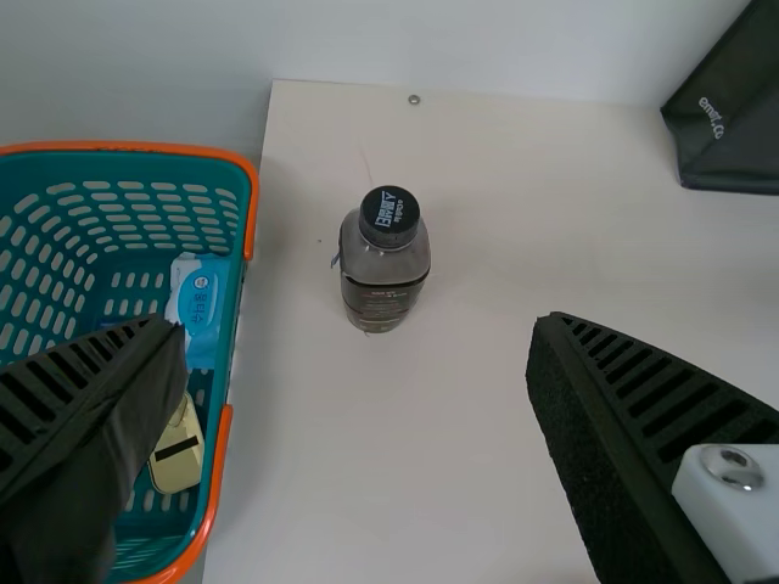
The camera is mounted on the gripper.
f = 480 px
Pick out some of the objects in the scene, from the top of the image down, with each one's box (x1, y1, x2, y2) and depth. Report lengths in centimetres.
- black bag: [661, 0, 779, 195]; 49.9 cm
- teal plastic basket: [0, 142, 258, 583]; 54.7 cm
- clear plastic bottle: [338, 186, 431, 333]; 32.2 cm
- blue white packet: [164, 252, 229, 370]; 54.8 cm
- beige plastic object: [148, 393, 204, 494]; 47.0 cm

